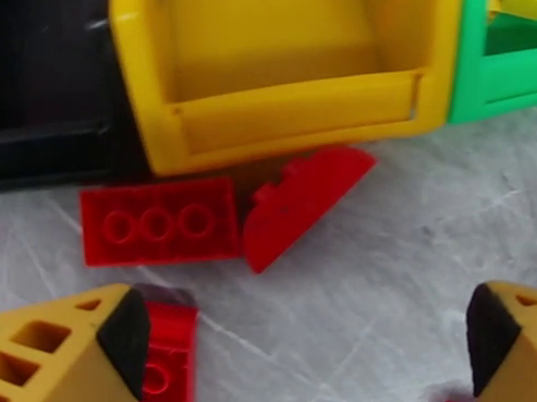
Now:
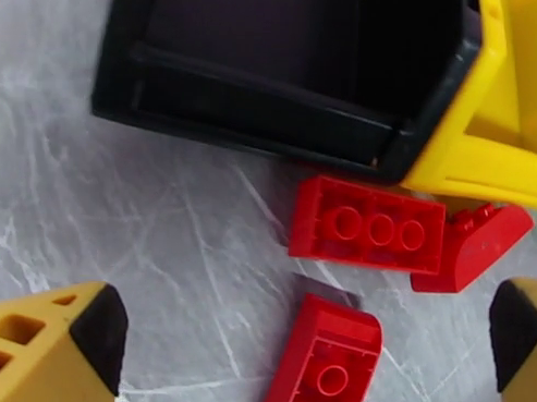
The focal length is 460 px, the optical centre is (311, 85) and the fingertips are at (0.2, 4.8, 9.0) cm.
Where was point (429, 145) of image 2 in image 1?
[141, 130]
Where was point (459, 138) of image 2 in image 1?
[166, 112]
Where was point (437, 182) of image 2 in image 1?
[184, 161]
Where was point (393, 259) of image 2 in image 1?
[185, 250]
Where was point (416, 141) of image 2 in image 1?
[120, 133]
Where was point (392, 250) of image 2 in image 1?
[179, 240]
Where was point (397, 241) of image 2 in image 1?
[177, 231]
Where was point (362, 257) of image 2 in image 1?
[149, 255]
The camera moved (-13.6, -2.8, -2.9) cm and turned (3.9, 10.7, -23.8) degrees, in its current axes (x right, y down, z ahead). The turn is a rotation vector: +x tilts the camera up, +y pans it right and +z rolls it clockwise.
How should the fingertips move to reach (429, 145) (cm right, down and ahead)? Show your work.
Match in image 1: (141, 130)
Lens distortion: small
Without the rotation = (141, 130) rotated by (-3.9, -10.7, 23.8) degrees = (25, 68)
Parallax in x = 25 - 429 = -404 px
Pixels from centre = 25 - 311 = -286 px
Depth = (focal length × move right - pixels from centre × move ahead) / parallax = (460 × (-13.6) - (-286) × (-2.9)) / (-404) = (-6256 - 829.4) / (-404) = -7085.4 / (-404) = 17.5 cm
Right of the camera ≈ 4.6 cm
Down from the camera ≈ 2.4 cm
Offset = (right, down, depth) - fingertips = (4.6, 2.4, 17.5) - (0.2, 4.8, 9.0) = (4.4, -2.4, 8.5) cm
Between the fingers? no
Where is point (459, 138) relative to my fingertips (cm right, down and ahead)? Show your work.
Match in image 1: (166, 112)
Lens distortion: small
Without the rotation = (166, 112) rotated by (-3.9, -10.7, 23.8) degrees = (61, 61)
Parallax in x = 61 - 459 = -398 px
Pixels from centre = 61 - 311 = -250 px
Depth = (focal length × move right - pixels from centre × move ahead) / parallax = (460 × (-13.6) - (-250) × (-2.9)) / (-398) = (-6256 - 725) / (-398) = -6981 / (-398) = 17.5 cm
Right of the camera ≈ 5.9 cm
Down from the camera ≈ 2.1 cm
Offset = (right, down, depth) - fingertips = (5.9, 2.1, 17.5) - (0.2, 4.8, 9.0) = (5.7, -2.7, 8.5) cm
Between the fingers? no
